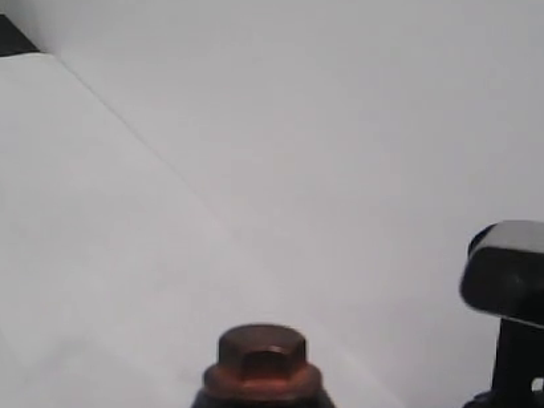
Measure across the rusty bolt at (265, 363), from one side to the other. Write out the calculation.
Real size ≈ 1.6 cm
Edges: (216, 363), (308, 363)
Size in the image = 308 − 216 = 92 px
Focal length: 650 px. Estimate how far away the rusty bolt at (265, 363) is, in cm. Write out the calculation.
Depth = focal length × real size / size in the image = 650 × 1.6 / 92 = 11.3 cm
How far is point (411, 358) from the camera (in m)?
0.675
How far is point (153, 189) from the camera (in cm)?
70.3
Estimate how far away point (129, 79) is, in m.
0.702
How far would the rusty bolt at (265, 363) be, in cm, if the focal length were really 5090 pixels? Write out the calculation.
Depth = focal length × real size / size in the image = 5090 × 1.6 / 92 = 88.5 cm
